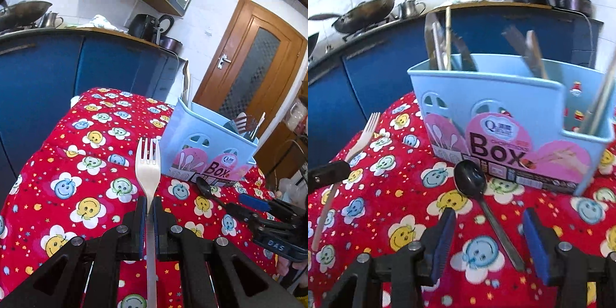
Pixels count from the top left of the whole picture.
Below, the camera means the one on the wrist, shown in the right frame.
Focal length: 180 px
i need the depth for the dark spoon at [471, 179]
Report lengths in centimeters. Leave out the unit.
16.6
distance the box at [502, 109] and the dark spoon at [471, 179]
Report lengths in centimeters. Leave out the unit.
7.2
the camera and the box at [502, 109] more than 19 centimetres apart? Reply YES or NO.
NO
